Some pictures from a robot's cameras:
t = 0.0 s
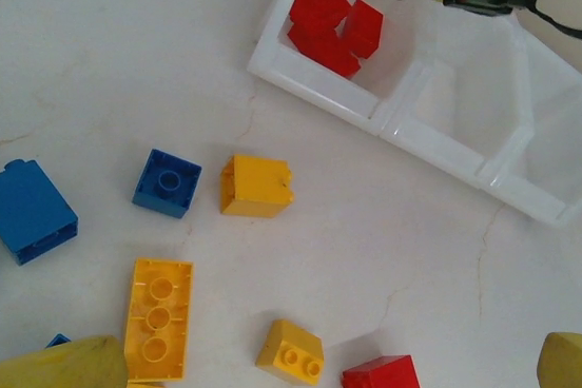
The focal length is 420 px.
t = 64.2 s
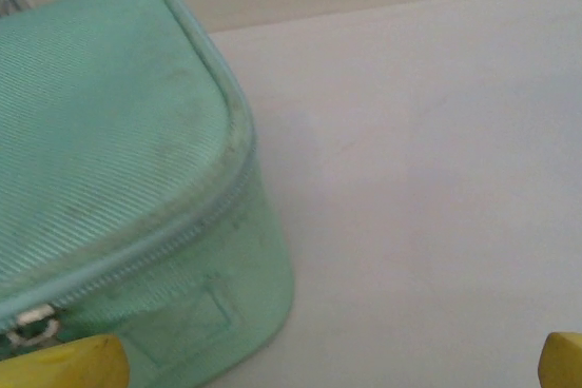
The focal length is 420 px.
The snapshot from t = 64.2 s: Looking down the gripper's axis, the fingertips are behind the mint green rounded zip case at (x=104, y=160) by 5.5 centimeters.
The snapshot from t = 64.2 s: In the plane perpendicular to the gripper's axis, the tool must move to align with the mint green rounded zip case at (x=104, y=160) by 7.3 centimeters left and 2.7 centimeters up.
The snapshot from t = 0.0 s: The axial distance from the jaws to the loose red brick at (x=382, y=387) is 11.9 centimeters.
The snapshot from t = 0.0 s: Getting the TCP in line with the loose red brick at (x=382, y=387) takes 3.5 centimeters right and 15.1 centimeters down.
